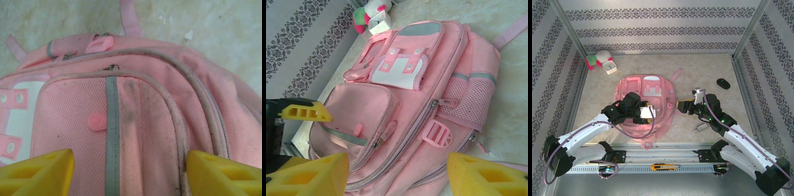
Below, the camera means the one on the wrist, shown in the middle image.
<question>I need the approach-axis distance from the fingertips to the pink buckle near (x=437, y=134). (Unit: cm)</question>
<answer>Roughly 11.2 centimeters</answer>
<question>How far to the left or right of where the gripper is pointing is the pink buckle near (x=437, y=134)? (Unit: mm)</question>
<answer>56 millimeters right</answer>
